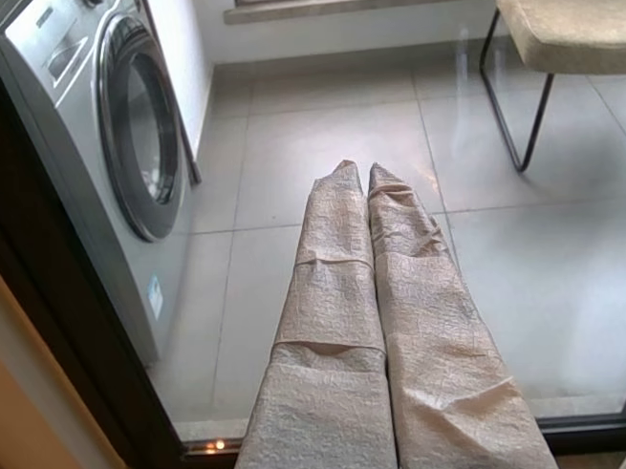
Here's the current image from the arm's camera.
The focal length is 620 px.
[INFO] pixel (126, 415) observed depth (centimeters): 100.7
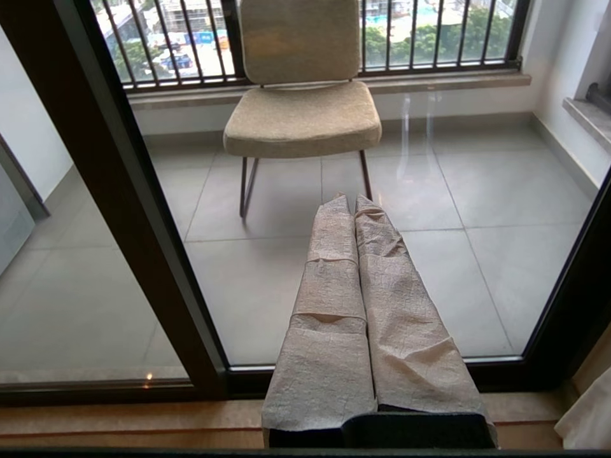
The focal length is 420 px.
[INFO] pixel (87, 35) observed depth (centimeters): 56.3
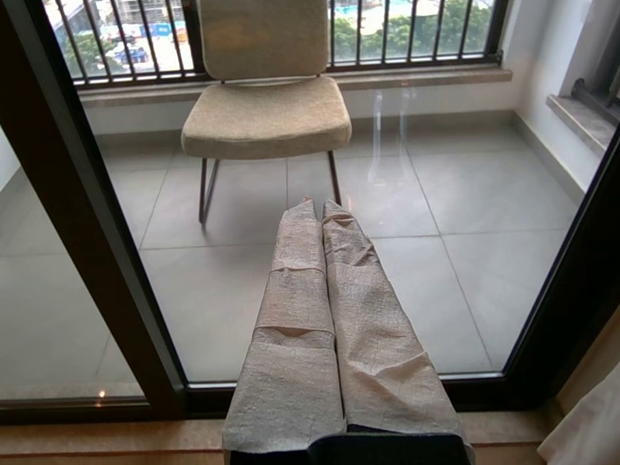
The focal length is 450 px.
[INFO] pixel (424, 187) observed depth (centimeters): 170.2
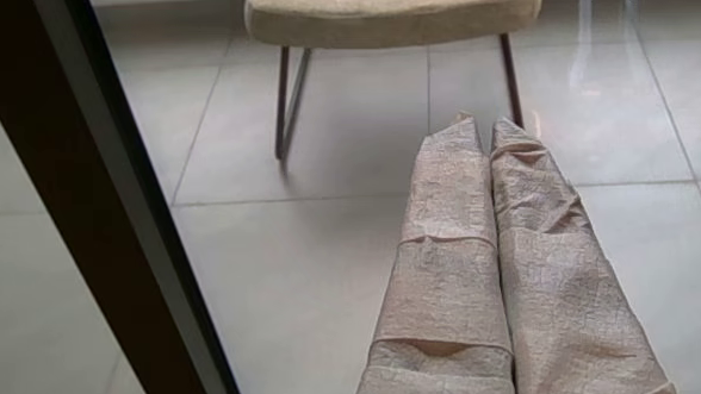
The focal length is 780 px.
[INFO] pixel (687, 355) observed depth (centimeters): 111.0
